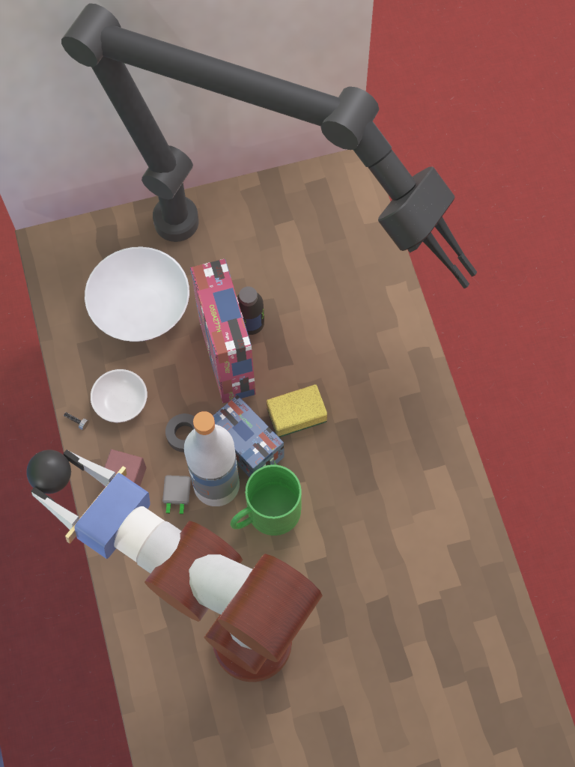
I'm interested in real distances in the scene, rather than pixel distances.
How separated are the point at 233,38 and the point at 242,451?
66.9cm

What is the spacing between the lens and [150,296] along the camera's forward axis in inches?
86.21

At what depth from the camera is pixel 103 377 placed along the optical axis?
2109mm

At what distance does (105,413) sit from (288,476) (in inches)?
13.39

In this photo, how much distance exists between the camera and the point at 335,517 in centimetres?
204.3

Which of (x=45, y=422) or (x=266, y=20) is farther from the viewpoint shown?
(x=45, y=422)

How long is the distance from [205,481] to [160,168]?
0.52 m

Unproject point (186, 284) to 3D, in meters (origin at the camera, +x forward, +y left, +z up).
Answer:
(2.146, 0.174, 0.170)

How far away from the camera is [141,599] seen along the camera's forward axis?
199.6cm

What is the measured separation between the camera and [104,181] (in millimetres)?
2318

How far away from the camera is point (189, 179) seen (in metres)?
2.39

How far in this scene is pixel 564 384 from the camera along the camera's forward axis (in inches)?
111.54

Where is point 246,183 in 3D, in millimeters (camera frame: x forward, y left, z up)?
(2278, 74, 362)

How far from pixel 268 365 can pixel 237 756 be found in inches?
25.42

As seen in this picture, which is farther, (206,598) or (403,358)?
(403,358)

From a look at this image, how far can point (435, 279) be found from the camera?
2934 millimetres

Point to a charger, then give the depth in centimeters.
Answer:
(176, 491), 204.8 centimeters

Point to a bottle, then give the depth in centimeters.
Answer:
(251, 309), 208.7 centimeters

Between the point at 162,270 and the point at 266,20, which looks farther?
the point at 162,270
